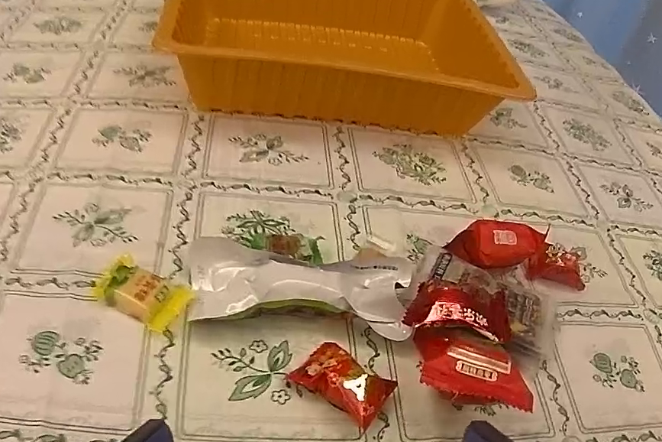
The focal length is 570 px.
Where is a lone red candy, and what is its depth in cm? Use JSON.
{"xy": [341, 385], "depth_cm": 25.0}
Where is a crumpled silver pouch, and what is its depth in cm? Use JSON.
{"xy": [294, 290], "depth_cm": 27.7}
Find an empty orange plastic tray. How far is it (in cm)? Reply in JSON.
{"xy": [336, 37], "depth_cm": 50.6}
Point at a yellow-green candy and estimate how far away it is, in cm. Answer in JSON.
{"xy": [143, 294], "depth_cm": 27.1}
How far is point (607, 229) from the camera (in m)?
0.398
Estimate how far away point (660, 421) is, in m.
0.286
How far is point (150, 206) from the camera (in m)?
0.328
